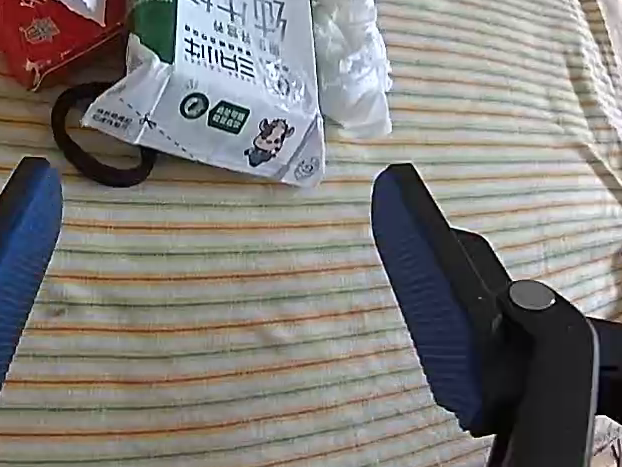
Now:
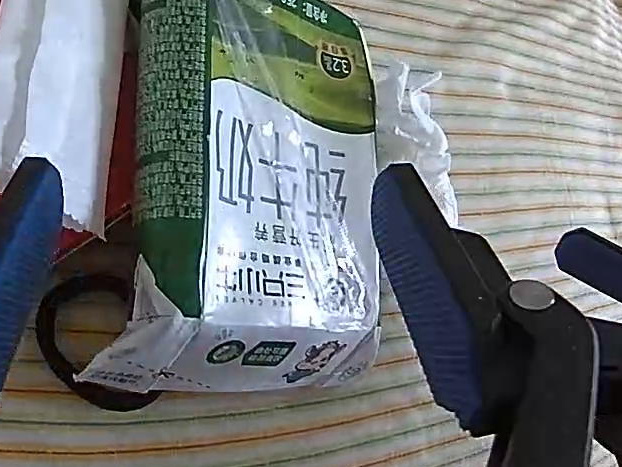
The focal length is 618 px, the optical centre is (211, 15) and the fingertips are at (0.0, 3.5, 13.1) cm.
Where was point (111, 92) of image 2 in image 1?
out of view
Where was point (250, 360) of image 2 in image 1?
[214, 121]
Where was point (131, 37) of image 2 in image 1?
out of view
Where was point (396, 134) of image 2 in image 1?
out of view
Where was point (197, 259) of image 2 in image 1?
[170, 26]
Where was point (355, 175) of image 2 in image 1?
[293, 8]
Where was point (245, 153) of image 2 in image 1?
out of view
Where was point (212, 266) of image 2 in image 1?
[181, 36]
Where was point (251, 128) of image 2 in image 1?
out of view
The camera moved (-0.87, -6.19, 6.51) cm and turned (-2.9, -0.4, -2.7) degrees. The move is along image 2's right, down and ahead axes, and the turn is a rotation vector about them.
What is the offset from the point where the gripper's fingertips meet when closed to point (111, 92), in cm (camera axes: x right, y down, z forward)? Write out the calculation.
Match in image 1: out of view, so can't triangulate
Estimated depth ≈ 15.7 cm
Right of the camera = (x - centre x) · depth / focal length = (111 - 211) · 15.7 / 618 = -2.5 cm
Down from the camera = (y - centre y) · depth / focal length = (92 - 15) · 15.7 / 618 = 2.0 cm
From the fingertips = (right, down, depth) - fingertips = (-2.5, 2.0, 15.7) - (0.0, 3.5, 13.1) = (-2.5, -1.5, 2.6) cm
Between the fingers? no
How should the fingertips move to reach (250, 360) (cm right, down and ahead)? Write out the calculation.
Match in image 1: (214, 121)
Lens distortion: too large to triangulate
Estimated depth ≈ 13.8 cm
Right of the camera ≈ 1.0 cm
Down from the camera ≈ 8.7 cm
From the fingertips = (right, down, depth) - fingertips = (1.0, 8.7, 13.8) - (0.0, 3.5, 13.1) = (1.0, 5.2, 0.7) cm
Between the fingers? no
